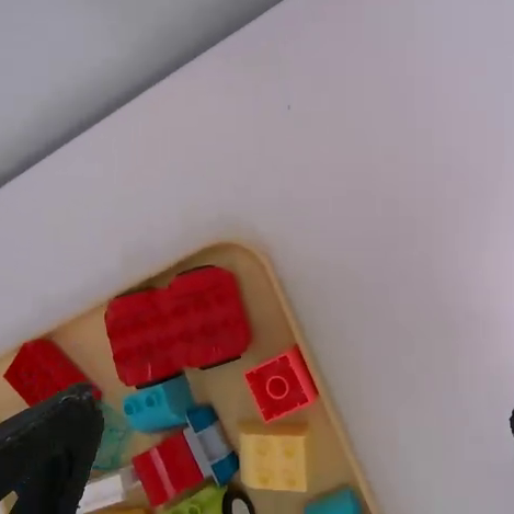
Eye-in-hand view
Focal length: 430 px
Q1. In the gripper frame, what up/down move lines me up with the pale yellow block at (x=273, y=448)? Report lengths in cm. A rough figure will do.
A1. The gripper should go 14 cm down.

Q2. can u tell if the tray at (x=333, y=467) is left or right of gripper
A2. right

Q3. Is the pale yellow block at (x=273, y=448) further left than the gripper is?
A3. Yes.

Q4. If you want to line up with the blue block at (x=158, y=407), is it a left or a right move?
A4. left

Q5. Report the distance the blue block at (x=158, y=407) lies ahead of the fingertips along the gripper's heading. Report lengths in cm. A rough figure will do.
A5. 12 cm ahead.

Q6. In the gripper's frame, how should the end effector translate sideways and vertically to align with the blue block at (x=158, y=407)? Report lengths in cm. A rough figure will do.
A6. Go 9 cm left and 13 cm down.

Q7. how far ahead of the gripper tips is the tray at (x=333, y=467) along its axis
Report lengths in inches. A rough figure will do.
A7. Something like 4 in.

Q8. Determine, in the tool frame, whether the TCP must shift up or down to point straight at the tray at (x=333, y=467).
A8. Move the gripper down.

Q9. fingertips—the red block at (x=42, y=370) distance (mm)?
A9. That's about 275 mm.

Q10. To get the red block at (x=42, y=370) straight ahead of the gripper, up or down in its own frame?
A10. Shift down.

